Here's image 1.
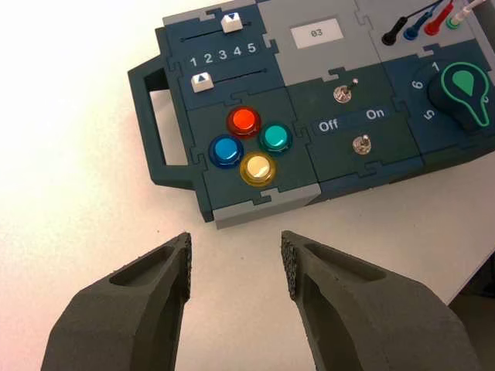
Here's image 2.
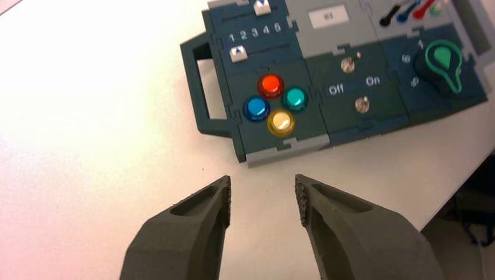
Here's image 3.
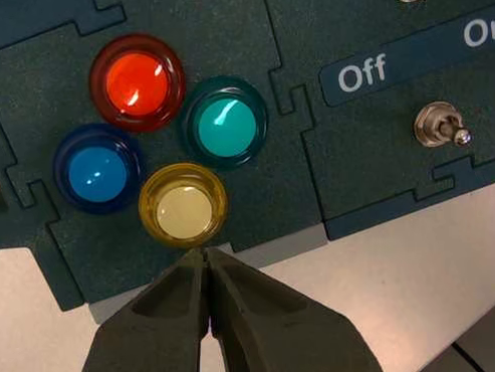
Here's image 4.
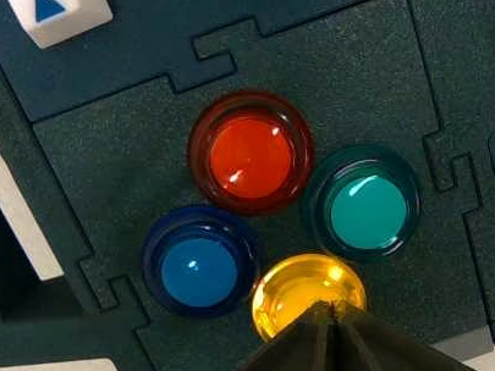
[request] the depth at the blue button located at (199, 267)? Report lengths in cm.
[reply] Approximately 14.1 centimetres.
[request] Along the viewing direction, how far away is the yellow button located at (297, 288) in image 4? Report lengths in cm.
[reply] Depth: 14.6 centimetres.
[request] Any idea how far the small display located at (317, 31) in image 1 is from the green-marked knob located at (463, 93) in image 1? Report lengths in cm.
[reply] Estimated: 14.7 centimetres.
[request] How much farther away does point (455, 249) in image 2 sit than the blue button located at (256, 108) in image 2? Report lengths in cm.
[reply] 24.9 centimetres.
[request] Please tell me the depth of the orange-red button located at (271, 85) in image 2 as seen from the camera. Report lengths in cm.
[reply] Roughly 30.2 centimetres from the viewpoint.
